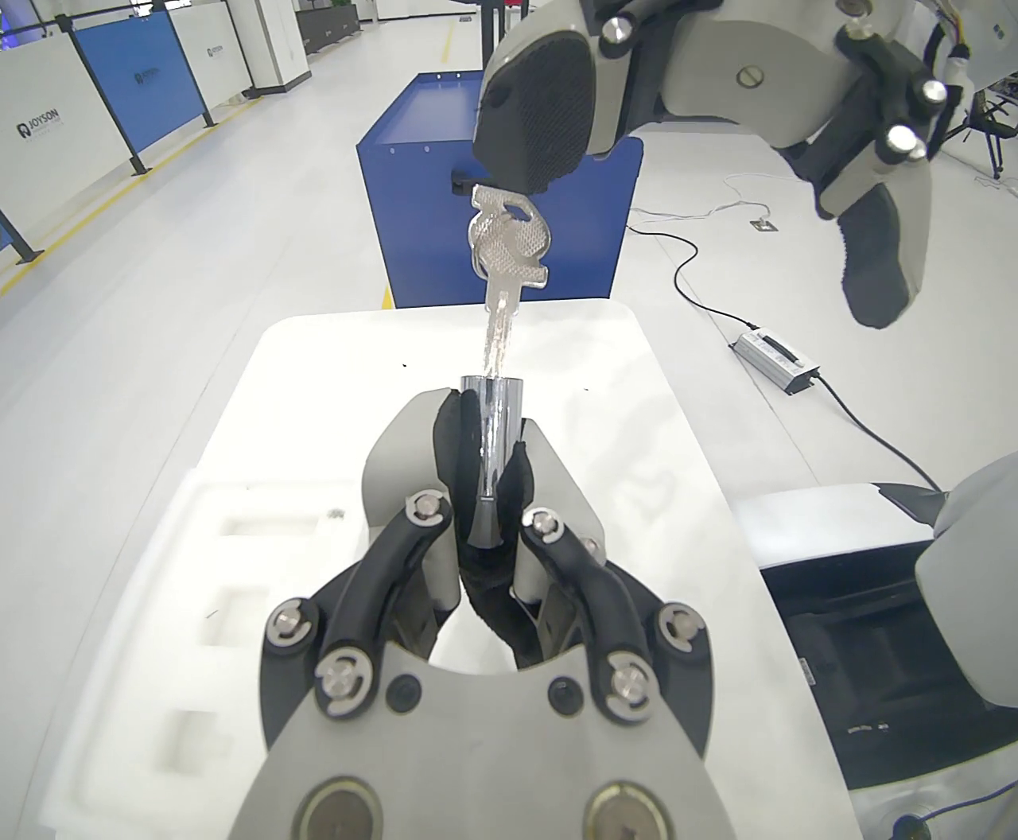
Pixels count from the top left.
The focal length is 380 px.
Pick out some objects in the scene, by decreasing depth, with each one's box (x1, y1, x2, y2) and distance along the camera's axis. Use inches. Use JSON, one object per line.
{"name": "white partition panel", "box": [169, 2, 252, 107], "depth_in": 148.5}
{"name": "blue partition panel", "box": [76, 12, 204, 151], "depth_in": 114.7}
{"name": "silver power adapter", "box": [730, 328, 819, 395], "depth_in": 49.2}
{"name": "blue partition panel", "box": [357, 71, 643, 308], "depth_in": 21.0}
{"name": "white foam tray", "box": [41, 473, 367, 840], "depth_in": 9.8}

